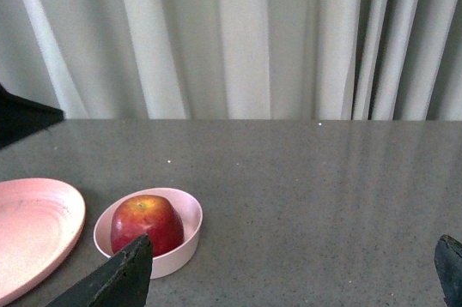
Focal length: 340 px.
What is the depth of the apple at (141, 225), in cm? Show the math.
Physical size ≈ 7.4 cm
Opposite edges: (112, 225), (182, 225)
Apparent size = 182 - 112 = 70 px
Distance = focal length * physical size / apparent size = 340 * 7.4 / 70 = 35.9 cm
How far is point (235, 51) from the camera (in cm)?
63.6
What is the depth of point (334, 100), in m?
0.674
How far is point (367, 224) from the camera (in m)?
0.447
